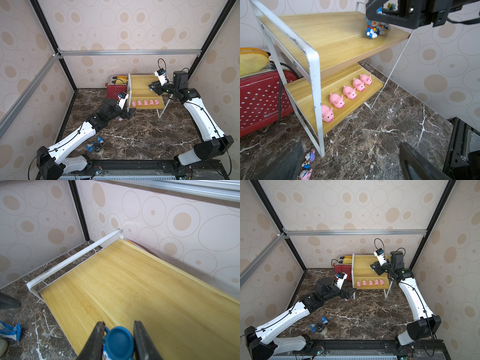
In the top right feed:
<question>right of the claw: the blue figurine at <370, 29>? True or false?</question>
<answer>true</answer>
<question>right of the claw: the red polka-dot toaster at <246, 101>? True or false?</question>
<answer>false</answer>
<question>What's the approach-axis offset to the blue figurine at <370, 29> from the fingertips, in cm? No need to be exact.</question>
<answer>15 centimetres</answer>
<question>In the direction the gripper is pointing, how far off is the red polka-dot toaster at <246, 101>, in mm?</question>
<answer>178 millimetres</answer>
